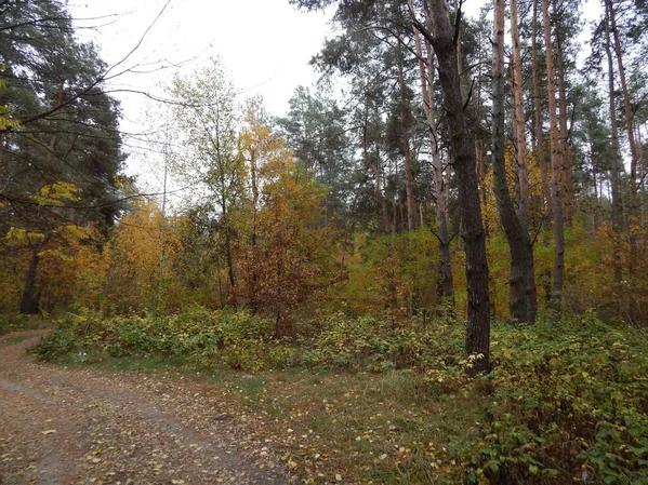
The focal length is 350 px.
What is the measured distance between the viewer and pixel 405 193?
59.7 ft

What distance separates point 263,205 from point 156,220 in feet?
15.8

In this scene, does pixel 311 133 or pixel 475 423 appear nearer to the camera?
pixel 475 423

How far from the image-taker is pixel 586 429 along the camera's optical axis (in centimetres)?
310

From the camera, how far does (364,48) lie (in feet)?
43.3

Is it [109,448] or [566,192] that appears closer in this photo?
[109,448]

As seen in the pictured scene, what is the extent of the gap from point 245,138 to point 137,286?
826cm

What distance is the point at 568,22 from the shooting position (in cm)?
1372

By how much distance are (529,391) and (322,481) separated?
7.48ft

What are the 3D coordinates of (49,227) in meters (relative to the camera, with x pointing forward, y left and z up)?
(3.39, 2.64, 0.15)

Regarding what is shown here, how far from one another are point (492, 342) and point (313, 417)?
3214 millimetres

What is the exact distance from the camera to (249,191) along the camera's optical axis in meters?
16.5

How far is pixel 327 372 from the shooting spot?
23.5 feet

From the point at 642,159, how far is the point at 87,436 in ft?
94.7

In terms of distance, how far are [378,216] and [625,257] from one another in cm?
1050

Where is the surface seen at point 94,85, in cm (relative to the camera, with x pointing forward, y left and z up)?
(269, 175, 120)

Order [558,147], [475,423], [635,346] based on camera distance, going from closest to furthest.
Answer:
[475,423]
[635,346]
[558,147]

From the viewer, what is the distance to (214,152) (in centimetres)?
1602

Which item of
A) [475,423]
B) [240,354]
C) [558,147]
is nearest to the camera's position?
[475,423]

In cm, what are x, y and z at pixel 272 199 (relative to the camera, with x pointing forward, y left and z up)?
(1561, 230, 192)

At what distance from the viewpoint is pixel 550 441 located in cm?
290

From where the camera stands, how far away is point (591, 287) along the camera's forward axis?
10.2 m

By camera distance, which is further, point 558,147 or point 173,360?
point 558,147
